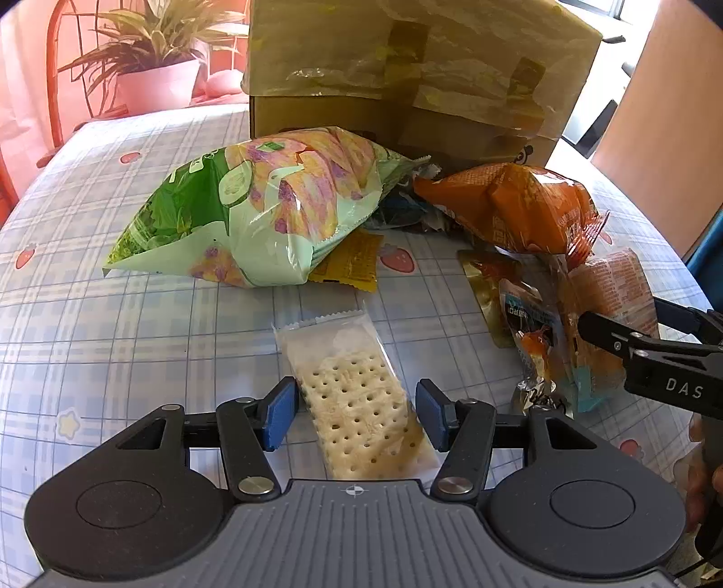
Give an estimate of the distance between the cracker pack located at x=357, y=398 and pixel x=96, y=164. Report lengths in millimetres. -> Between the cracker pack located at x=357, y=398 and pixel x=96, y=164, the distance is 376 mm.
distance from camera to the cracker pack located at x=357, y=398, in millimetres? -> The cracker pack located at x=357, y=398 is at a depth of 144 mm.
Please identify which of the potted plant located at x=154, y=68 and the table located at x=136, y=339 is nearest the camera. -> Weighing the potted plant located at x=154, y=68 against the table located at x=136, y=339 for camera distance, the nearer is the table.
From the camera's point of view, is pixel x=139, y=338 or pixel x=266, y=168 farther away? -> Between pixel x=266, y=168 and pixel x=139, y=338, the one lying at greater depth is pixel x=139, y=338.
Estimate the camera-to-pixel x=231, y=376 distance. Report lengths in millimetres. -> Pixel x=231, y=376 is at a depth of 167 mm.
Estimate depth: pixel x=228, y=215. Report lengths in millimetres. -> Pixel x=228, y=215 sits 146 mm from the camera.
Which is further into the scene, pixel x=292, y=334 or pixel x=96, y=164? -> Between pixel x=292, y=334 and pixel x=96, y=164, the more distant from the lens is pixel x=96, y=164.
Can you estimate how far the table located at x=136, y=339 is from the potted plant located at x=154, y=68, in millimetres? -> The segment joining the potted plant located at x=154, y=68 and the table located at x=136, y=339 has a length of 477 mm.
